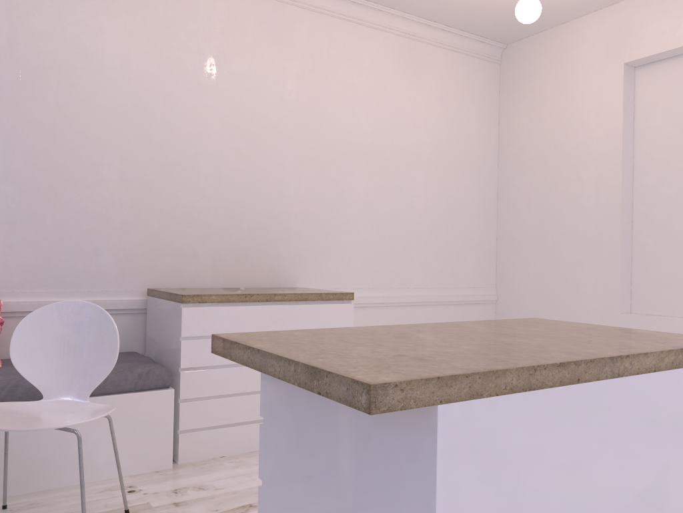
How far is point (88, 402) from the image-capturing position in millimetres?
2348

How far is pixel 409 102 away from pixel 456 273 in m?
1.44

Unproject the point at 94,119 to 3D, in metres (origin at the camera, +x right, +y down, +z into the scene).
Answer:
(-1.41, -0.78, 3.38)

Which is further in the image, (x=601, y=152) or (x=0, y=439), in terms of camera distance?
(x=601, y=152)

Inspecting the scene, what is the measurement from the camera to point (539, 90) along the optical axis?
190 inches

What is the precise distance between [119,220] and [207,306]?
0.87 m

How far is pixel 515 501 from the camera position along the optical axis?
1.04 meters

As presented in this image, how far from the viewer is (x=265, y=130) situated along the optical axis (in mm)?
3961

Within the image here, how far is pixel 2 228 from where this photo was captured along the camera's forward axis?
10.3ft

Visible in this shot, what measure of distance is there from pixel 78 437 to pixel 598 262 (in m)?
3.68

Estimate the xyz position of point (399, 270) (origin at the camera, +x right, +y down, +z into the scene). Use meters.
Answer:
(0.45, 0.11, 4.59)

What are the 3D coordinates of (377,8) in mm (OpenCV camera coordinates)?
(269, -1837, 4385)

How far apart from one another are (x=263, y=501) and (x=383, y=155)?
3.37 meters

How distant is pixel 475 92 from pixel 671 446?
13.6ft

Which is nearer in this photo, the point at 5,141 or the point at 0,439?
the point at 0,439

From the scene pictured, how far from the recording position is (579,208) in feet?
14.7

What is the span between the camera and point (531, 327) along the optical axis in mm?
1717

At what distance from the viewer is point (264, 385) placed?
147 centimetres

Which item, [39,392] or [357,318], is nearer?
[39,392]

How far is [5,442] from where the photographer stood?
233 centimetres

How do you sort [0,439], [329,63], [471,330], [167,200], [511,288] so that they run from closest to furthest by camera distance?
1. [471,330]
2. [0,439]
3. [167,200]
4. [329,63]
5. [511,288]

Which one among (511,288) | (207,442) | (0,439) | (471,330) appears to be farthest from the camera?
(511,288)

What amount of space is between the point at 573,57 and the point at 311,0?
81.0 inches
